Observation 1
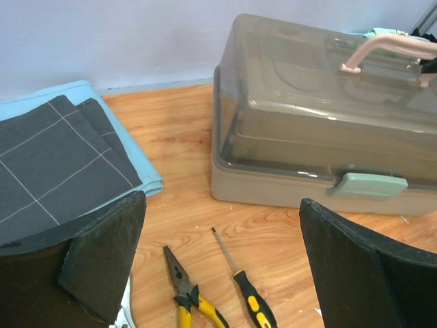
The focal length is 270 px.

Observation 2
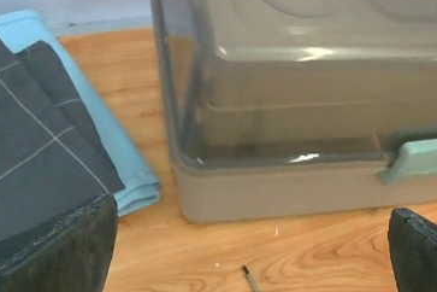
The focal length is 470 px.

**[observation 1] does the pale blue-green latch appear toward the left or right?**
Right.

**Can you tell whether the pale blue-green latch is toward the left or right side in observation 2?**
Right.

